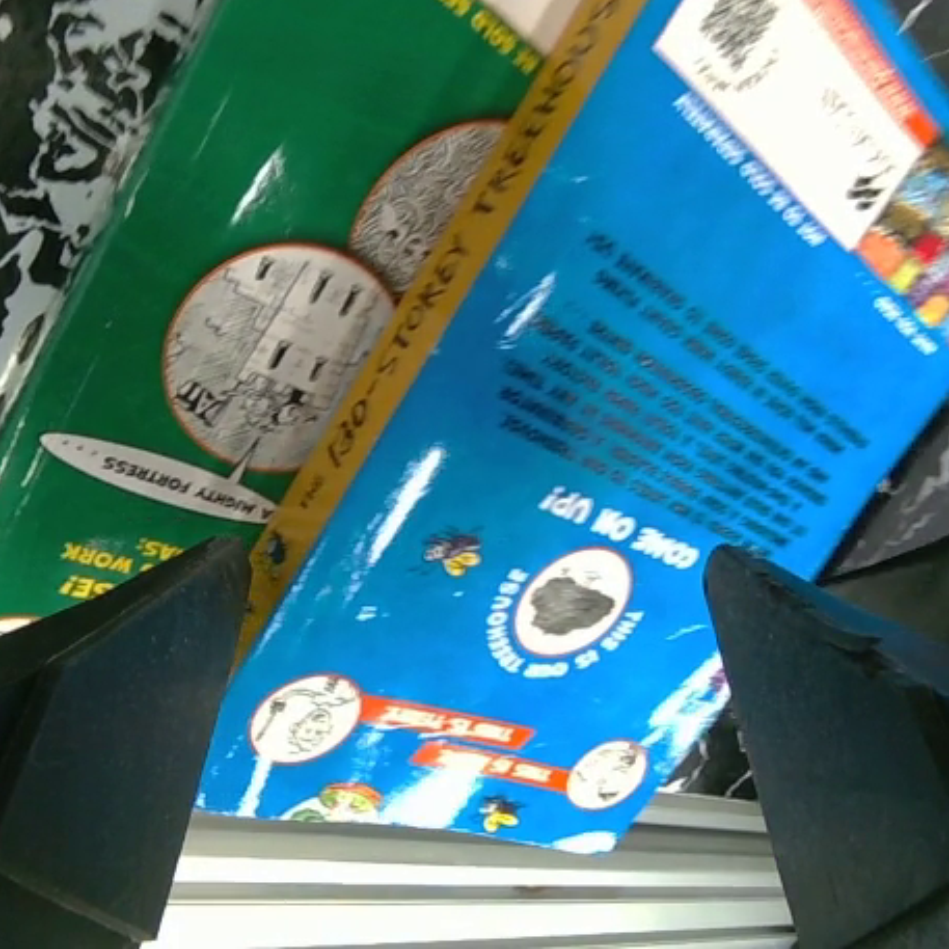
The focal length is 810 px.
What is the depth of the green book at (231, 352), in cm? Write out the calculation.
True size ~ 4.8 cm
Endpoints: (79, 271), (332, 406)
Size in the image = sqrt((332 - 79)**2 + (406 - 271)**2) = 287 px
Distance from the camera = focal length * true size / size in the image = 810 * 4.8 / 287 = 13.5 cm
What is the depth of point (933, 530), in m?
0.32
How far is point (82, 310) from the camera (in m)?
0.13
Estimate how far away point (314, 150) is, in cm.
13.1
